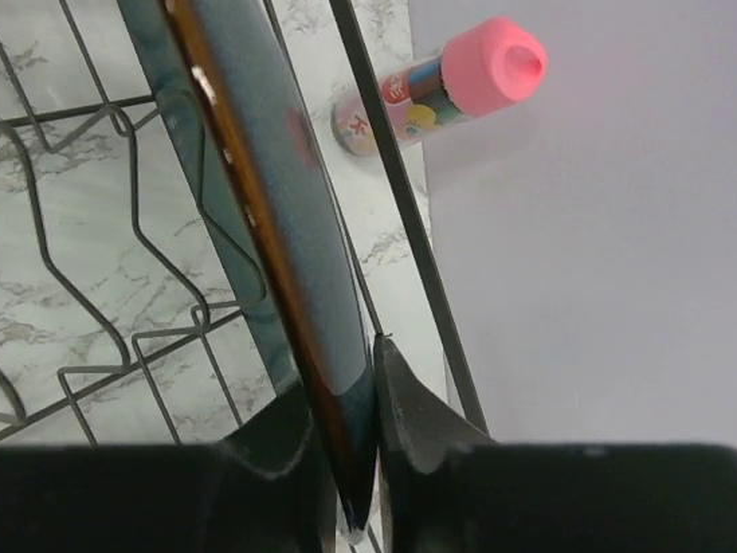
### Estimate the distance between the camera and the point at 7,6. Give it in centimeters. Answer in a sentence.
It's about 22.3 centimetres away.

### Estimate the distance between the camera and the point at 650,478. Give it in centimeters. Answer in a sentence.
It's about 3.3 centimetres away.

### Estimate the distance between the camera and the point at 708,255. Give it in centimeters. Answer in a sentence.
It's about 26.0 centimetres away.

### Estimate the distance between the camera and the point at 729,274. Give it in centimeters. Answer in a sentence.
It's about 25.4 centimetres away.

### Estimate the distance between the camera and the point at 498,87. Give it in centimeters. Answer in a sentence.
It's about 25.2 centimetres away.

